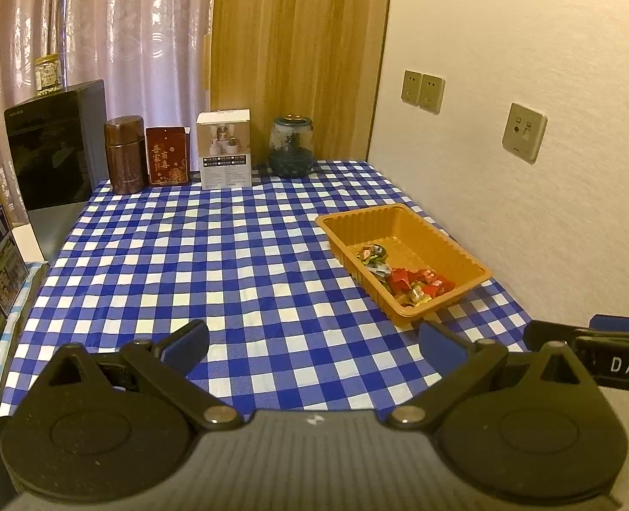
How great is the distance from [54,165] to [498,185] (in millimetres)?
1205

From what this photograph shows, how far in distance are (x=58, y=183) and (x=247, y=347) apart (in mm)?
900

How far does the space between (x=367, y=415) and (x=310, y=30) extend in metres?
0.921

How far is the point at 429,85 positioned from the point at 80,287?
2.801ft

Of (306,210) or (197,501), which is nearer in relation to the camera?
(197,501)

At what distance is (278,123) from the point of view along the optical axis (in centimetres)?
77.6

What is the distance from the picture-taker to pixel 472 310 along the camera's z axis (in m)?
0.495

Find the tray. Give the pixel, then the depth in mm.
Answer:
[448,241], 547 mm

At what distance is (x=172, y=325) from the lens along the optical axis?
424 millimetres

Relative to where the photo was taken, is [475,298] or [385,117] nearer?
[475,298]

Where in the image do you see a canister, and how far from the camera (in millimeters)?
[124, 155], 669 millimeters

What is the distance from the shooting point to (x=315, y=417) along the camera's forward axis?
61 mm

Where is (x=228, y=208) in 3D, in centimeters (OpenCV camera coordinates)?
(-19.6, -10.6, 70.6)

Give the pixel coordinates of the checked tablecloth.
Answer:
[194,247]

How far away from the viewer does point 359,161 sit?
3.343 feet

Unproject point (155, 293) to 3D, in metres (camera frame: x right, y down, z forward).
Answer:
(-0.253, 0.063, 0.469)

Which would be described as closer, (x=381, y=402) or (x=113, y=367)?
(x=113, y=367)

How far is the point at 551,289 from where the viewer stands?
0.439m

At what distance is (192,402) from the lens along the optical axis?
64 millimetres

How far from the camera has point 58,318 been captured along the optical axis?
0.384 m
